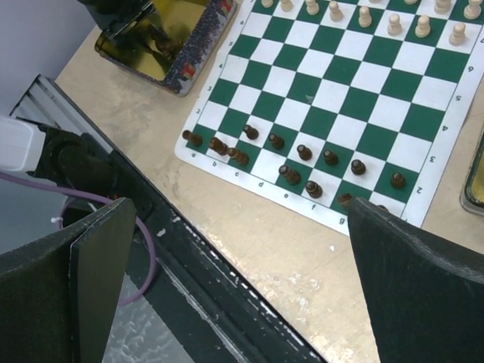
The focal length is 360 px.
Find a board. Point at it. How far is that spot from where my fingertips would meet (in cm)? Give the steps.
Where the fingertips would meet: pixel (240, 205), depth ~ 15.0 cm
Board: pixel (361, 93), depth ~ 44.0 cm
Ahead = object depth - fingertip depth = 44.0 - 15.0 = 29.0 cm
Right of the fingertips ~ 14.4 cm
Down from the fingertips ~ -10.6 cm
Distance = sqrt(ahead**2 + right**2 + down**2) = sqrt(29.0**2 + 14.4**2 + (-10.6)**2) = 34.1 cm
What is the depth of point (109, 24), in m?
0.492
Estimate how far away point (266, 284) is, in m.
0.432
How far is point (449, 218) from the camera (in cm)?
37.4
